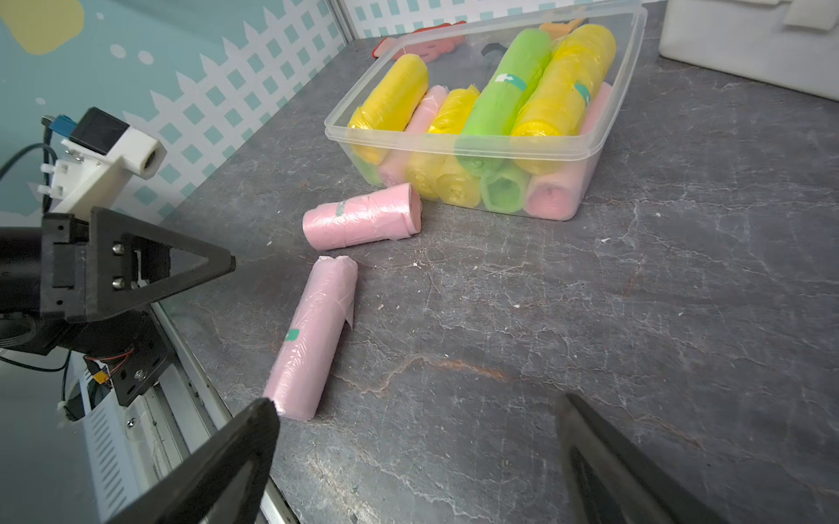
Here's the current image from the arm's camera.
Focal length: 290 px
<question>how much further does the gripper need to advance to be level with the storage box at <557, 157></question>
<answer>0.158 m</answer>
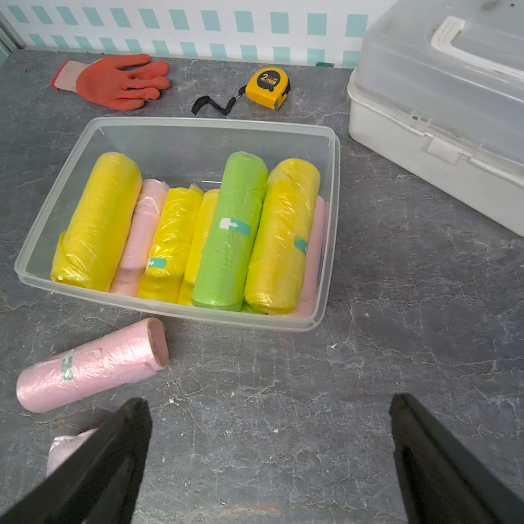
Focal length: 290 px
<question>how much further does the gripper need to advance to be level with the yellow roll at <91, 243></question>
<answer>0.196 m</answer>
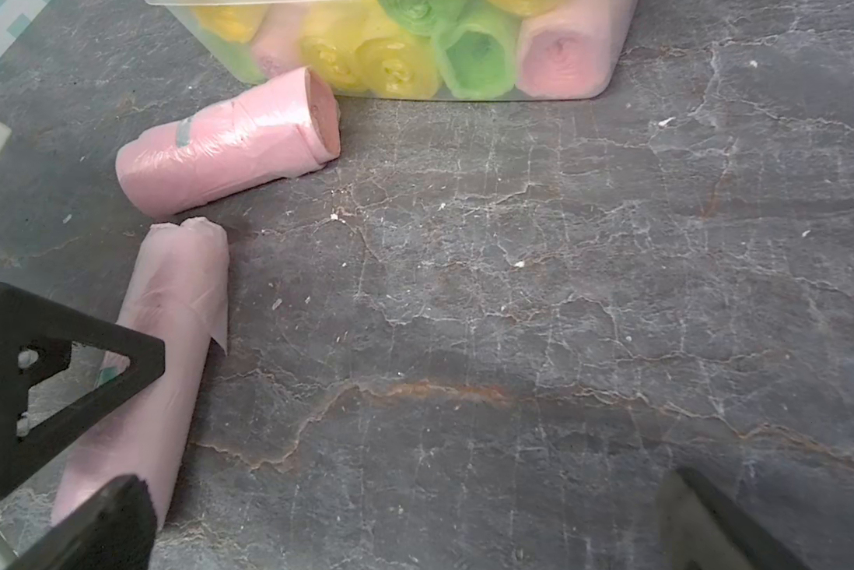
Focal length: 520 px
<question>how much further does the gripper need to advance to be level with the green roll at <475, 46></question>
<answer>0.206 m</answer>
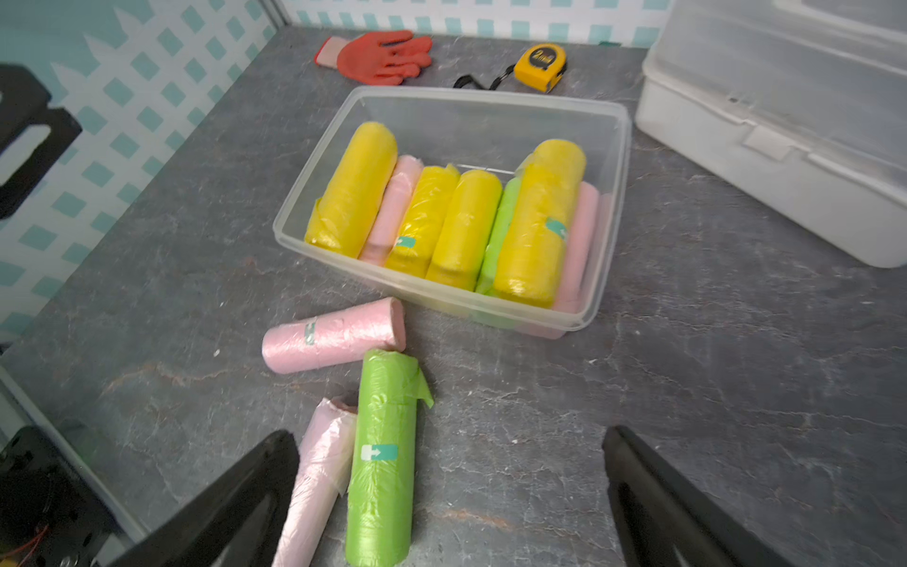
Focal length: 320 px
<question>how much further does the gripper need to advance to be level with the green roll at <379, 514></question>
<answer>0.073 m</answer>
